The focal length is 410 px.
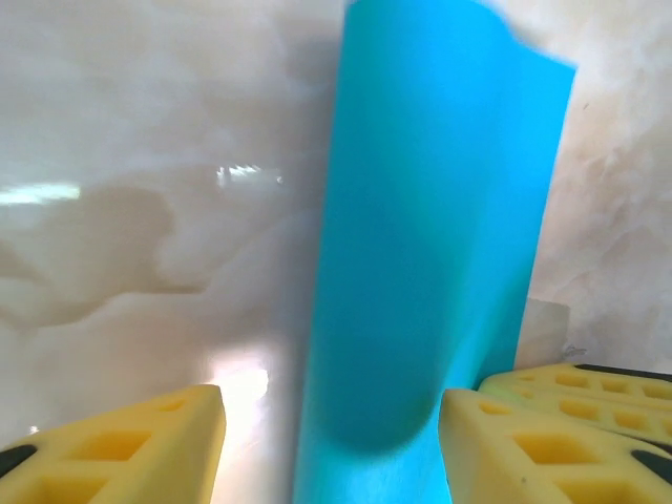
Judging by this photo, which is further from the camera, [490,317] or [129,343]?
[490,317]

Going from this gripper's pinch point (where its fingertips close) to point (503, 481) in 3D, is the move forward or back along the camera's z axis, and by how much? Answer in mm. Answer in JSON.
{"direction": "back", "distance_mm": 32}

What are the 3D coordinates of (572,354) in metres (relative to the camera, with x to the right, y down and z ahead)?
(0.093, 0.038, 0.156)

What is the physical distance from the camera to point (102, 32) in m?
0.08

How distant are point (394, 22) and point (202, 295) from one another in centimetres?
7.0

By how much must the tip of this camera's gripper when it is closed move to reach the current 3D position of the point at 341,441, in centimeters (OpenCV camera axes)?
(0.2, 0.9, 0.1)

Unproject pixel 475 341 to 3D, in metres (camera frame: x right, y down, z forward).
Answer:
(0.044, 0.026, 0.123)

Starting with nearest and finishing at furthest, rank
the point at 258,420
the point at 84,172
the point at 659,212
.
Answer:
the point at 84,172 < the point at 258,420 < the point at 659,212

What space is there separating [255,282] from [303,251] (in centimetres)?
1.4

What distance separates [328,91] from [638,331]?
6.45 inches

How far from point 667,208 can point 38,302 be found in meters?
0.21

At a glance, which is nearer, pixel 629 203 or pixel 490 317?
pixel 490 317

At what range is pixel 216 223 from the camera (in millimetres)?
94

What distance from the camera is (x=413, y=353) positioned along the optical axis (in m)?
0.09

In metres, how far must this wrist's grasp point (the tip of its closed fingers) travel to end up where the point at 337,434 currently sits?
0.007

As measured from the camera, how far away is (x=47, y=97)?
0.08 m

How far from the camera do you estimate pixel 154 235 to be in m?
0.09

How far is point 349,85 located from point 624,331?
157mm

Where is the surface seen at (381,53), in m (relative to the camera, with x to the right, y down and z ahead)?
(0.010, -0.038, 0.076)

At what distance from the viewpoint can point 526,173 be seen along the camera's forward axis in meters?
0.12

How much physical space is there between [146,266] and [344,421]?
0.06 m

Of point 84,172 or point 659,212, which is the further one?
point 659,212

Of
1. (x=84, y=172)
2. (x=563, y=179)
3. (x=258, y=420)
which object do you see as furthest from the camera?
(x=563, y=179)

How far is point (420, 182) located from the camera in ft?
0.26

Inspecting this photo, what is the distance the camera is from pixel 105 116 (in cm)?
8.0

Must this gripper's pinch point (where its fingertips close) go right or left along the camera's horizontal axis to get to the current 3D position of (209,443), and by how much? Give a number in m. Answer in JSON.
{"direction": "left", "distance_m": 0.025}

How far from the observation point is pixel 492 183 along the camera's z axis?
0.11 m
